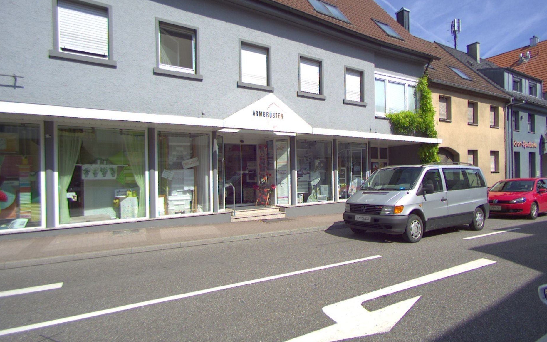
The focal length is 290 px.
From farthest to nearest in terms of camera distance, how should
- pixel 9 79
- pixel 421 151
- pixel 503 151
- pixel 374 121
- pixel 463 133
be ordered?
pixel 503 151 → pixel 463 133 → pixel 421 151 → pixel 374 121 → pixel 9 79

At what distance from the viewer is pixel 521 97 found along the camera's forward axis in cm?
1889

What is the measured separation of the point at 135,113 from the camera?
6.88 meters

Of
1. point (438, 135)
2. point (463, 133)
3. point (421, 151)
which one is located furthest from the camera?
point (463, 133)

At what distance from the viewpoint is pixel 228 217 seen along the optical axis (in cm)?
911

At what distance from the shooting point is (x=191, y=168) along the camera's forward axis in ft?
29.8

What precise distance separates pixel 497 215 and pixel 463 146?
695 cm

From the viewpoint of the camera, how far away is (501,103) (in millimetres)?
18500

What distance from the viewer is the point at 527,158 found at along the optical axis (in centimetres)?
2101

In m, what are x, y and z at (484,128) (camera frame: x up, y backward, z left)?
(2.44, -17.49, -12.74)

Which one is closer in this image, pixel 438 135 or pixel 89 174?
pixel 89 174

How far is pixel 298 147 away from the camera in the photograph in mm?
11670

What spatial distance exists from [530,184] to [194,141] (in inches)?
512

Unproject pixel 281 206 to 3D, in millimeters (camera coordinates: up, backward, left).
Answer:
(-1210, -10335, -276)

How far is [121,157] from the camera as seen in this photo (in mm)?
8016

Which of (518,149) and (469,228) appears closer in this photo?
(469,228)

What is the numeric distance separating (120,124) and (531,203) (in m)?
13.9

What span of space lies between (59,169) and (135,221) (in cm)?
212

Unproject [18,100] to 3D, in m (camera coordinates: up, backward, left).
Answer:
(1.48, -6.30, 5.56)

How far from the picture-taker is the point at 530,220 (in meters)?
9.19

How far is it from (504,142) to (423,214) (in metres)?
16.4

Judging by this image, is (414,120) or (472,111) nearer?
(414,120)

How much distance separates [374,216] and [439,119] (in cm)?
1084
